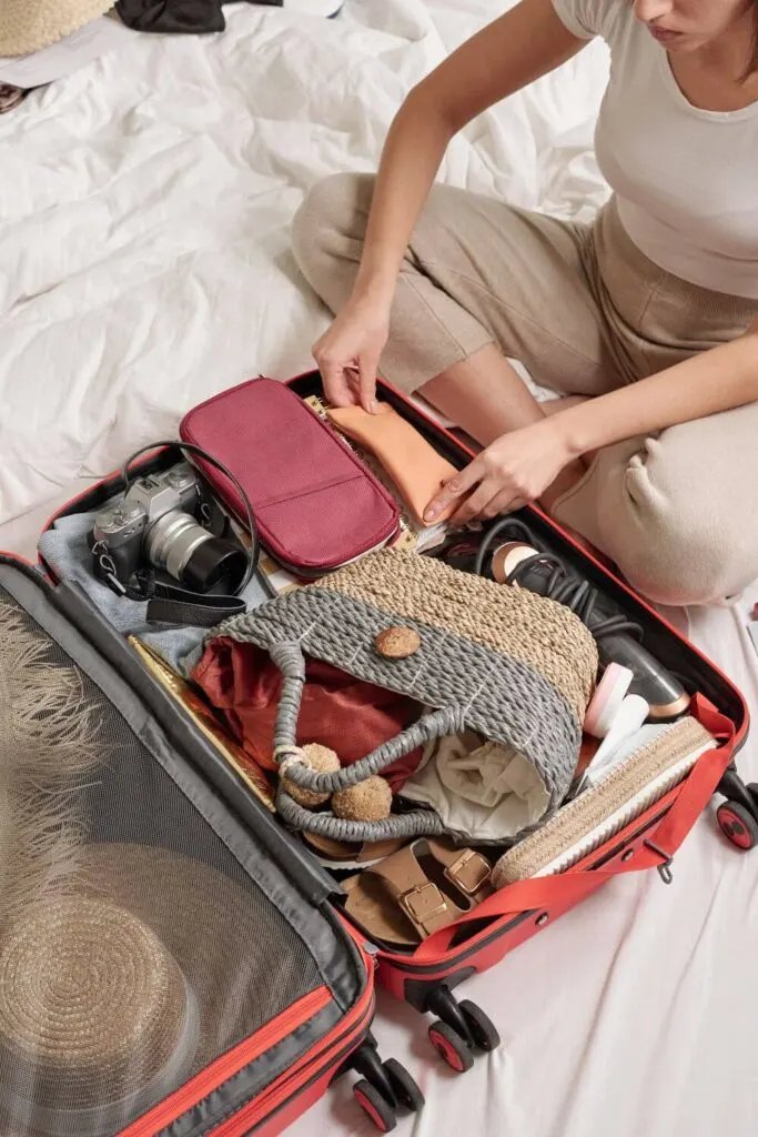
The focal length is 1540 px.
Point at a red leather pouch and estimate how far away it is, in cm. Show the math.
Position in the image: (291, 476)
Edge pixels: (209, 399), (369, 552)
Size in the image = √((369 - 209)² + (552 - 399)²) = 221 px
Physical size ≈ 19.2 cm
Depth = focal length × physical size / size in the image = 1540 × 19.2 / 221 = 133.8 cm
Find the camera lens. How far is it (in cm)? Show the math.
Position in the image: (193, 553)
Edge pixels: (149, 530), (241, 579)
Size in the image = √((241 - 149)² + (579 - 530)²) = 104 px
Physical size ≈ 8.7 cm
Depth = focal length × physical size / size in the image = 1540 × 8.7 / 104 = 128.8 cm
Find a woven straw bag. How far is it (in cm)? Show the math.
Position in the image: (430, 665)
Edge pixels: (211, 634), (594, 678)
Size in the image = √((594 - 211)² + (678 - 634)²) = 386 px
Physical size ≈ 29.8 cm
Depth = focal length × physical size / size in the image = 1540 × 29.8 / 386 = 118.9 cm
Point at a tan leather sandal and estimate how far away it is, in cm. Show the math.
Position in the image: (417, 892)
Edge pixels: (349, 916), (488, 864)
Size in the image = √((488 - 349)² + (916 - 864)²) = 148 px
Physical size ≈ 11.5 cm
Depth = focal length × physical size / size in the image = 1540 × 11.5 / 148 = 119.7 cm
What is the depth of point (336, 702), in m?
1.193
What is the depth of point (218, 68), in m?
1.753
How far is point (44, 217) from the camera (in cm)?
158.1
